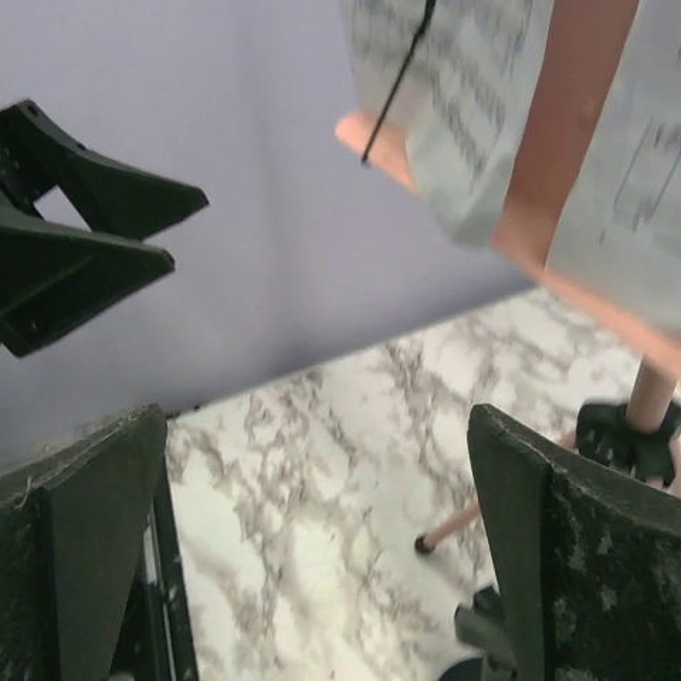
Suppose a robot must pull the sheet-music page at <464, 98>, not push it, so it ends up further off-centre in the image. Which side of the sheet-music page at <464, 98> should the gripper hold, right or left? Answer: right
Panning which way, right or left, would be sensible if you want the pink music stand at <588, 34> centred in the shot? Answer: right
